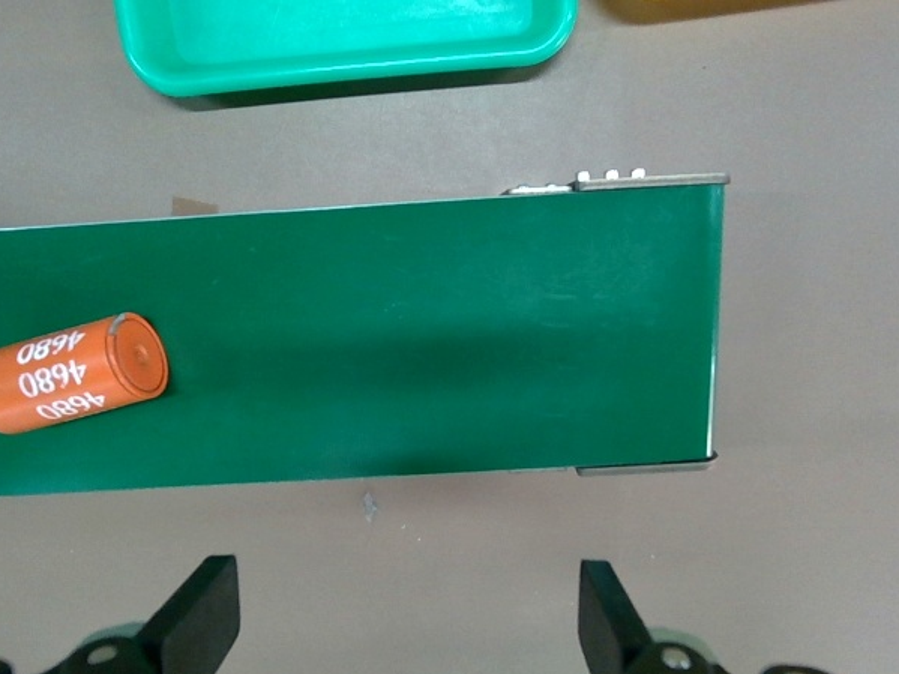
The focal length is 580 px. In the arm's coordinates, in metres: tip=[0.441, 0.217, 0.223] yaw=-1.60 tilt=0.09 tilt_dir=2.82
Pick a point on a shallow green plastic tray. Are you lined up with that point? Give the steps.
Shallow green plastic tray: pixel (186, 45)
Where the gripper would land: (437, 414)
Offset right in the image ≈ -0.148 m
Offset up in the image ≈ 0.210 m
Image right, in the arm's axes = (cos(yaw), sin(yaw)) = (cos(-1.60), sin(-1.60)) = (-0.029, -1.000)
Image up, in the arm's axes = (-sin(yaw), cos(yaw)) = (1.000, -0.029)
Move = offset right × image right + offset up × image up = -0.148 × (-0.029, -1.000) + 0.210 × (1.000, -0.029) = (0.214, 0.142) m
Target = tip + move = (0.441, 0.217) + (0.214, 0.142) = (0.655, 0.359) m
Distance to move = √(0.214² + 0.142²) = 0.257 m
Lined up (within 0.02 m)? 0.257 ≥ 0.02, so no
